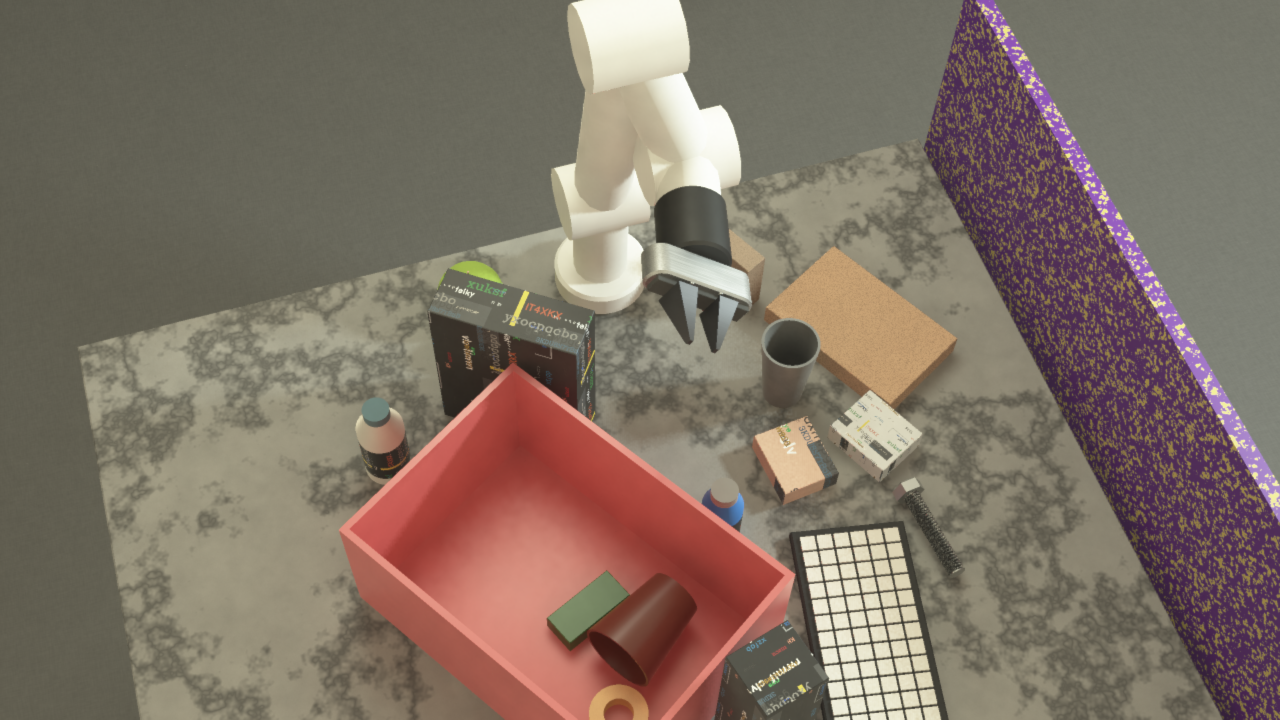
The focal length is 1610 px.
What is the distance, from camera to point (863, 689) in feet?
5.598

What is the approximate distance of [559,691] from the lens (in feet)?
5.609

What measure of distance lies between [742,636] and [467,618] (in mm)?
340

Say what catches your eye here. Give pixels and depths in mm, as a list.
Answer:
- block (586, 610): 1732 mm
- bottle (382, 440): 1757 mm

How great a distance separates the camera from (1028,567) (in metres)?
1.799

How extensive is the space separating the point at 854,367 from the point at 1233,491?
1.514 feet

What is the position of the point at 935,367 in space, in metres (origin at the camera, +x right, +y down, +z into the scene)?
(0.354, 0.009, 1.928)

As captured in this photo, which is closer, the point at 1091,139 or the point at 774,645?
the point at 774,645

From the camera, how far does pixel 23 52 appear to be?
3116 mm

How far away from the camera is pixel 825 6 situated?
3222 mm

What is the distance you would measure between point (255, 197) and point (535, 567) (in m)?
1.405

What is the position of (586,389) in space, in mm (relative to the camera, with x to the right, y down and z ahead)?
(-59, 33, 1787)

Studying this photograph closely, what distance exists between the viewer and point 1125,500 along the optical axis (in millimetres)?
1849

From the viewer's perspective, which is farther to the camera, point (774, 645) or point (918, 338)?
point (918, 338)

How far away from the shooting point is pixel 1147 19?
10.570 feet

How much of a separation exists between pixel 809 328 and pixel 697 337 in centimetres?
17.0

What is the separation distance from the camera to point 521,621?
1750 mm

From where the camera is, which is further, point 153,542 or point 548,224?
point 548,224
